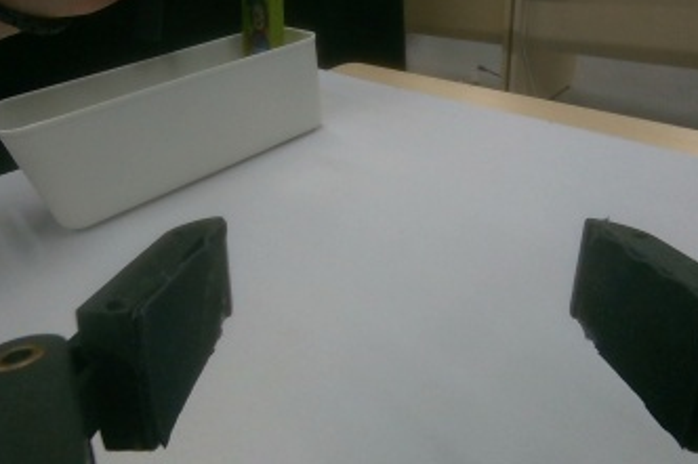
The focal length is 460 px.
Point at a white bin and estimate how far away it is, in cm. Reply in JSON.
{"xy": [120, 133], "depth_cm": 35.5}
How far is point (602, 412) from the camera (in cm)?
20.2
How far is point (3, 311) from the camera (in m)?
0.300
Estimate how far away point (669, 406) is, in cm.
7.6
